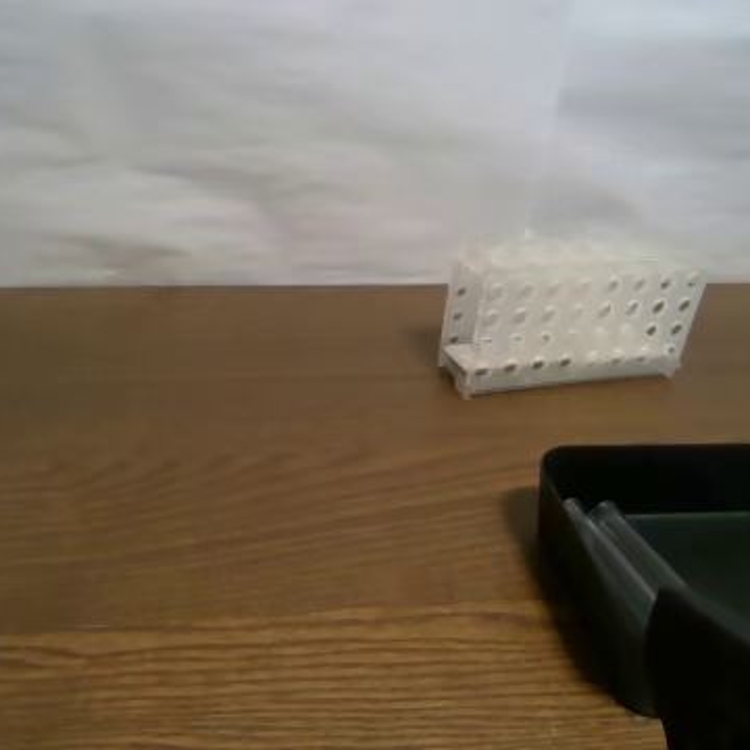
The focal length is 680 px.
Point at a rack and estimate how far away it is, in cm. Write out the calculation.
Position in the image: (571, 315)
Endpoints: (442, 323), (701, 296)
Span in the image = sqrt((701 - 442)^2 + (323 - 296)^2) = 260 px
Real span ≈ 18.3 cm
Depth = focal length * real span / span in the image = 680 * 18.3 / 260 = 47.9 cm
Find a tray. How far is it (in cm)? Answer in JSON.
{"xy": [573, 561], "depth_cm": 30.9}
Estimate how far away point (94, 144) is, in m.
0.56
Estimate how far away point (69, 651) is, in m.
0.29
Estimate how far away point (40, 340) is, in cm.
51.9
